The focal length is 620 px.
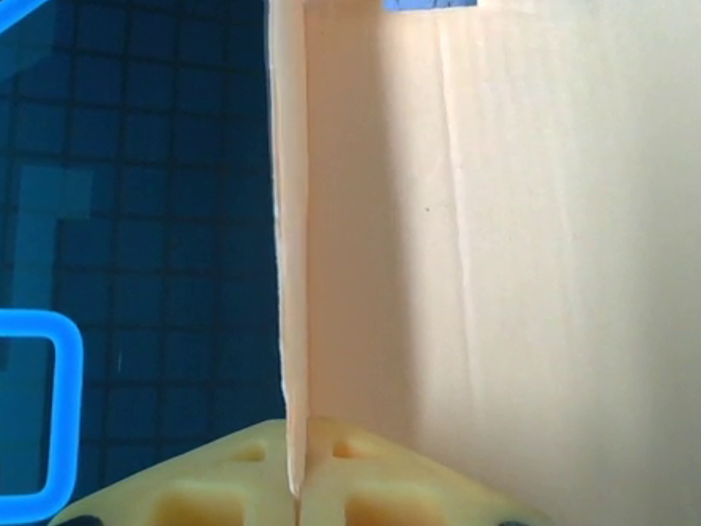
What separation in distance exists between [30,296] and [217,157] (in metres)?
0.16

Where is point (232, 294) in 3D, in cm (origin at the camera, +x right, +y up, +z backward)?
(-8.3, -2.2, -43.0)

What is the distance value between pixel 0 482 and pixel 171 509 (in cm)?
37.8

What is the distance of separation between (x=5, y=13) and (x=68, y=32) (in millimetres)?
42

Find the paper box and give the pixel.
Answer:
[545,247]

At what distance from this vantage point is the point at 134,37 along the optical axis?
1.363 feet

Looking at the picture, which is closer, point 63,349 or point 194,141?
point 63,349

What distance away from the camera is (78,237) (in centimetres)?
39.6

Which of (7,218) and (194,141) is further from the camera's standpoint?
(194,141)

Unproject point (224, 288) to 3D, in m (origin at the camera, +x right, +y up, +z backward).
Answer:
(-0.089, -0.018, -0.429)

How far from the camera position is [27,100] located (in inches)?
15.29

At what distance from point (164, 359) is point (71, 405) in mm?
66

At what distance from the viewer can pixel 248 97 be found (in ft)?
1.46

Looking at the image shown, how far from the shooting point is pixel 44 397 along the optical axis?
384 mm

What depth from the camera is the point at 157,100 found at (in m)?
0.42

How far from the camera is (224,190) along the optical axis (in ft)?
1.42

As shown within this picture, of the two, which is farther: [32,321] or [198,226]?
[198,226]

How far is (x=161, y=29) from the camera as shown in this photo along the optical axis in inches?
16.64
